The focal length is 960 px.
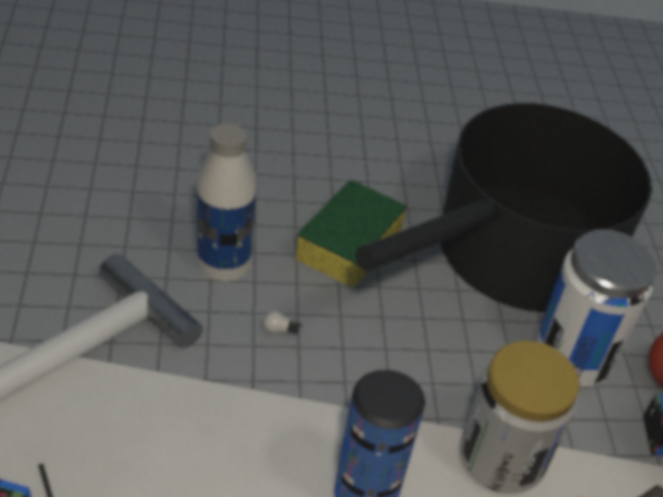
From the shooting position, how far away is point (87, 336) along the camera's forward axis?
0.843 meters

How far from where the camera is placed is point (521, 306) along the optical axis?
3.100ft

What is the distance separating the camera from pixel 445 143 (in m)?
1.133

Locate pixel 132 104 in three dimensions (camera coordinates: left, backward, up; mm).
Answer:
(214, -1115, 157)

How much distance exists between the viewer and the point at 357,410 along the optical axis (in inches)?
26.59

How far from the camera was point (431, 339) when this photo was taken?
2.977 feet

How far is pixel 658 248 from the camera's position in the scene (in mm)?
1039

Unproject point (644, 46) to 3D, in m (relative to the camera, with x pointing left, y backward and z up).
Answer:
(-0.450, -1.356, 0.294)

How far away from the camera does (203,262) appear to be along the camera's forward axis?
930 millimetres

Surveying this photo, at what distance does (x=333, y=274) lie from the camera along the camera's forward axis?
948 mm

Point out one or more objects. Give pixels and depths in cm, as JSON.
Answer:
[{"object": "pot", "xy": [535, 183], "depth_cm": 107.6}, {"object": "bottle", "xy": [225, 206], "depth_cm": 87.1}, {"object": "sponge", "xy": [347, 230], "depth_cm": 94.8}]
